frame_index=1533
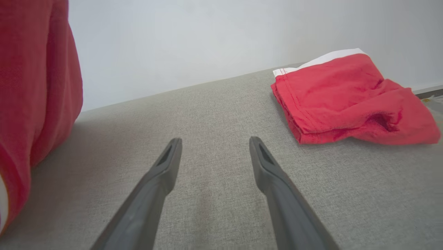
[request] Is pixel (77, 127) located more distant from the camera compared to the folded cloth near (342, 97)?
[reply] Yep.
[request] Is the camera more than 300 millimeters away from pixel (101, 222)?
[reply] Nope.
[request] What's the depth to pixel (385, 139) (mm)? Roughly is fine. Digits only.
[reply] 163
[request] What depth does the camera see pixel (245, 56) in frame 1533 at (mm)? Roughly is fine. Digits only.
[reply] 561
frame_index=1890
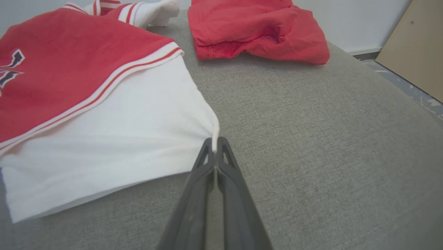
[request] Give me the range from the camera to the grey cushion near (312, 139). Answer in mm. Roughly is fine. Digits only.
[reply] 139
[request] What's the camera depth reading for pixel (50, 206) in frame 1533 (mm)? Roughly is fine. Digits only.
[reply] 190
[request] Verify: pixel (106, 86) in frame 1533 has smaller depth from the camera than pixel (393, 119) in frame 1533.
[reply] Nope.
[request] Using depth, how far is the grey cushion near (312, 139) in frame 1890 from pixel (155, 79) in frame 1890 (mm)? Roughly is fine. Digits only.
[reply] 148
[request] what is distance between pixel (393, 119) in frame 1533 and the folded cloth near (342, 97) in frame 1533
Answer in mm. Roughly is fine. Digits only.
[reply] 55
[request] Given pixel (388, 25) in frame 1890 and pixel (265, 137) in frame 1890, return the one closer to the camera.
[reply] pixel (265, 137) in frame 1890
